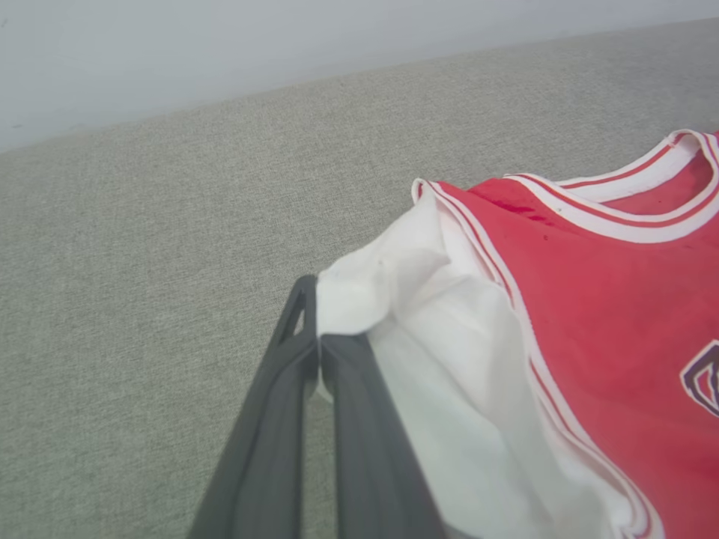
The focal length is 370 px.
<question>Which one is closer up, pixel x=264, y=121 or pixel x=51, y=58?</question>
<answer>pixel x=264, y=121</answer>
<question>What depth would a depth sensor at the camera report for pixel x=526, y=171 (centimeters)? Just the number.</question>
<answer>24.8</answer>
<question>Tell me how far into the scene pixel x=610, y=277 sits, measured from the camera. I need it in centimeters. Just the number.</question>
<answer>19.5</answer>
<question>What distance separates pixel x=244, y=81 from the camera (centimeters)? Just the number.</question>
<answer>44.1</answer>
<question>Camera-to-pixel x=705, y=63 range (centimeters)? Just the number.</question>
<answer>33.7</answer>
<question>How far off is pixel x=717, y=321 from whoever took this picture (centimeters)? Just the number.</question>
<answer>18.0</answer>
